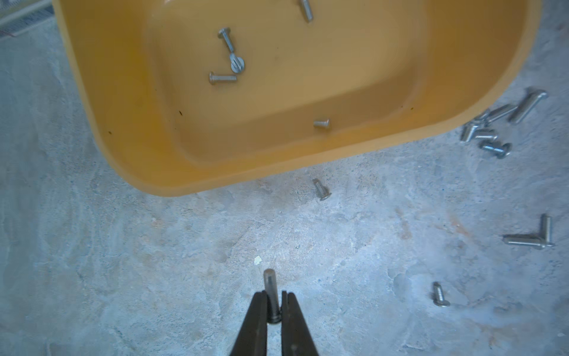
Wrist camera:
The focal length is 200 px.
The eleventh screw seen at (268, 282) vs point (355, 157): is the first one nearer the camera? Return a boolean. True
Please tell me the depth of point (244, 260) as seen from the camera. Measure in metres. Looks like 0.194 m.
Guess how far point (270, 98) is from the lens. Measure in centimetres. Roughly 16.6 cm.
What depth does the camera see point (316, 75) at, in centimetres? It's about 15.9 cm away.
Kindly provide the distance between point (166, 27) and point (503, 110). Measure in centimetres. Roughly 27.1 cm in a straight line.
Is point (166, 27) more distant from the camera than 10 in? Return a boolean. False
